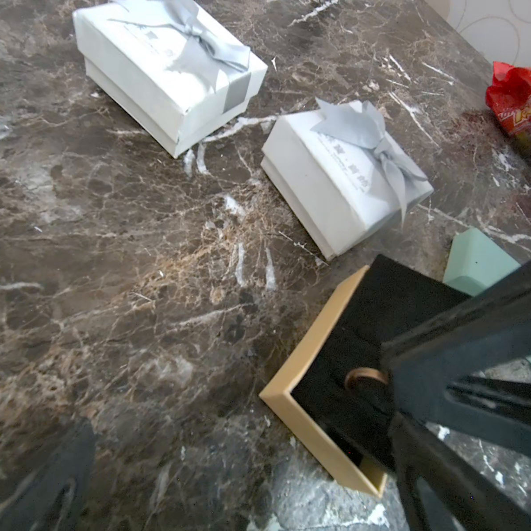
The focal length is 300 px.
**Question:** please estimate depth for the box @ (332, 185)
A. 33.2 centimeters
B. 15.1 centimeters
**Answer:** B

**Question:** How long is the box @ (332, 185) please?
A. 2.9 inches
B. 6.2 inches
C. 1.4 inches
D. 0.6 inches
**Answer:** A

